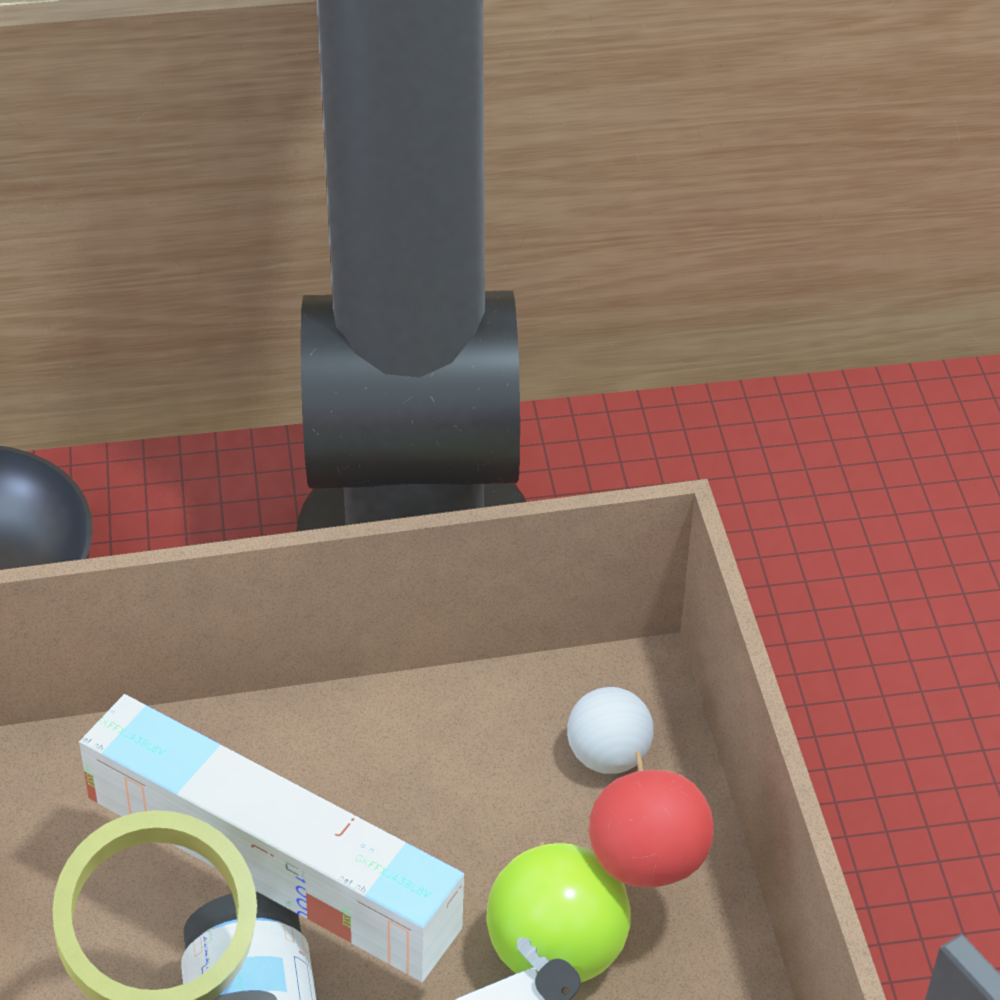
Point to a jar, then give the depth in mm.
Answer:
[267,955], 1068 mm

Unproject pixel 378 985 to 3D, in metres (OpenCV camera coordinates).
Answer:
(-0.062, 0.246, 1.126)

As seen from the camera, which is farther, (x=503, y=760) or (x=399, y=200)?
(x=503, y=760)

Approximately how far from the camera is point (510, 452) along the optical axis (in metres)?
1.186

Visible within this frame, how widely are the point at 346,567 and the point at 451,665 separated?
10.9 cm

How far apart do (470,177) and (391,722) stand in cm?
31.4

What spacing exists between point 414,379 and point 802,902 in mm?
334

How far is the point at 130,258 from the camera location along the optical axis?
133.9 centimetres

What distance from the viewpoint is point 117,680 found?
122.7 cm

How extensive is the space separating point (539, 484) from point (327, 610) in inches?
8.17

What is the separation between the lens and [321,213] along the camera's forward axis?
1.336m

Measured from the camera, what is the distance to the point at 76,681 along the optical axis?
1222 mm

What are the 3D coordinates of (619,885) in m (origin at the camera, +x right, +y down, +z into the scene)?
(0.059, 0.191, 1.103)

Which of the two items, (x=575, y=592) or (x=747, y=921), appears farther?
(x=575, y=592)

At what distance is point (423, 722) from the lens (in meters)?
1.241

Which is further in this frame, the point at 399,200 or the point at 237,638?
the point at 237,638

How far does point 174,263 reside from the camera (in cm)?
134.6

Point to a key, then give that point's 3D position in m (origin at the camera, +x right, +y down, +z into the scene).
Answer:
[551,973], at (0.025, 0.228, 1.069)

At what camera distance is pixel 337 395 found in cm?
116.8
